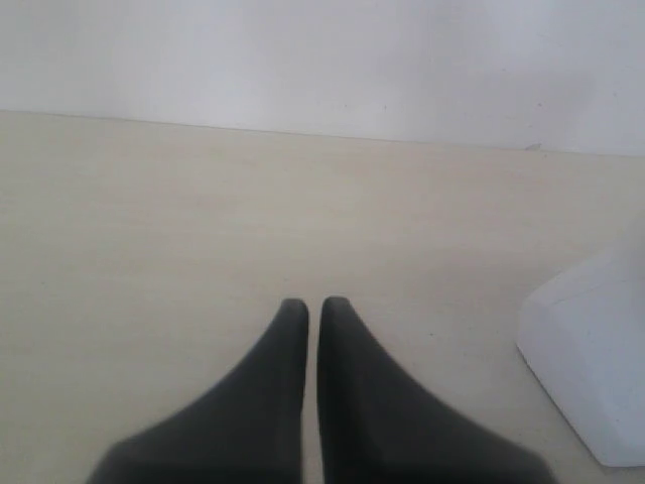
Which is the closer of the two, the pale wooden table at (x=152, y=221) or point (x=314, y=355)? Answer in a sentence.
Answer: Between the pale wooden table at (x=152, y=221) and point (x=314, y=355), the one closer to the camera is point (x=314, y=355).
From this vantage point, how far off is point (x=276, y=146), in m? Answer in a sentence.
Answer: Point (x=276, y=146) lies at roughly 0.642 m from the camera.
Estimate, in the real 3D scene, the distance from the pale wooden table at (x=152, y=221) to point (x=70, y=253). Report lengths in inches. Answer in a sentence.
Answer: The straight-line distance between the pale wooden table at (x=152, y=221) and point (x=70, y=253) is 3.1 in.
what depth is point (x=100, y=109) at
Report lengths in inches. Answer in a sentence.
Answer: From where the picture was taken, point (x=100, y=109) is about 25.5 in away.
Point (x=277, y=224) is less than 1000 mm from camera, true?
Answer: yes
